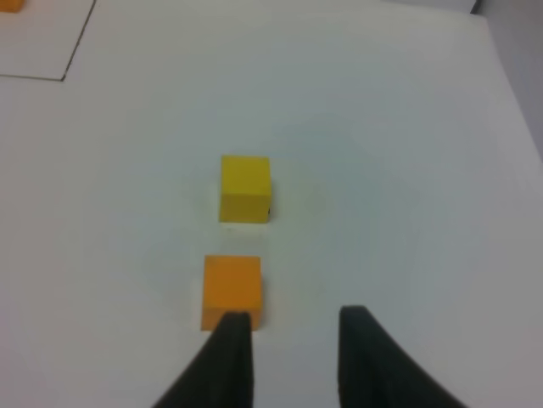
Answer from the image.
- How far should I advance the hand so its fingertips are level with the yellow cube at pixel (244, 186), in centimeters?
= 28.1
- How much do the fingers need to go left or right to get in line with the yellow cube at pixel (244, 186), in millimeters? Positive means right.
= -16
